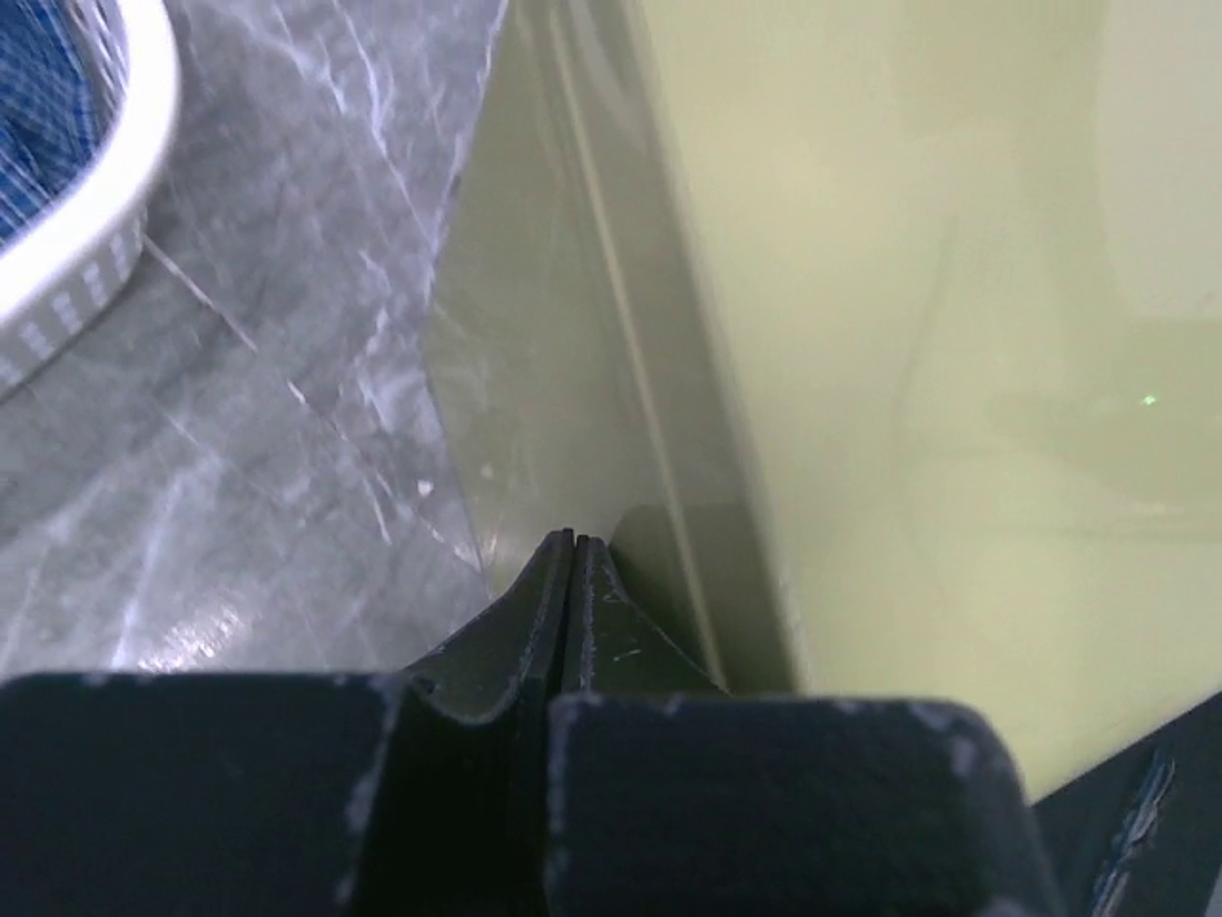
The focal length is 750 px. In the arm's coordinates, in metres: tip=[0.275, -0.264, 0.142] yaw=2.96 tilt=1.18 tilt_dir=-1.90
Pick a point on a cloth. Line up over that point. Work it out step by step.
Cloth: at (48, 106)
Going straight down, the gripper lands at: (578, 552)
Offset right in the image ≈ -0.142 m
Offset up in the image ≈ 0.138 m
Image right, in the arm's axes = (cos(yaw), sin(yaw)) = (cos(2.96), sin(2.96)) = (-0.984, 0.181)
Image up, in the arm's axes = (-sin(yaw), cos(yaw)) = (-0.181, -0.984)
Move = offset right * image right + offset up * image up = -0.142 * (-0.984, 0.181) + 0.138 * (-0.181, -0.984) = (0.115, -0.161) m
New position = tip + move = (0.275, -0.264) + (0.115, -0.161) = (0.390, -0.425) m
Length of the move = sqrt(0.115^2 + (-0.161)^2) = 0.198 m
Already lined up (within 0.02 m)? 0.198 >= 0.02, so no
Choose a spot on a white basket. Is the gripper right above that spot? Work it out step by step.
White basket: at (73, 256)
Going straight down, the gripper lands at: (578, 552)
Offset right in the image ≈ -0.110 m
Offset up in the image ≈ 0.066 m
Image right, in the arm's axes = (cos(yaw), sin(yaw)) = (cos(2.96), sin(2.96)) = (-0.984, 0.181)
Image up, in the arm's axes = (-sin(yaw), cos(yaw)) = (-0.181, -0.984)
Move = offset right * image right + offset up * image up = -0.110 * (-0.984, 0.181) + 0.066 * (-0.181, -0.984) = (0.096, -0.085) m
New position = tip + move = (0.275, -0.264) + (0.096, -0.085) = (0.371, -0.349) m
Length of the move = sqrt(0.096^2 + (-0.085)^2) = 0.128 m
Lined up (within 0.02 m)? 0.128 >= 0.02, so no
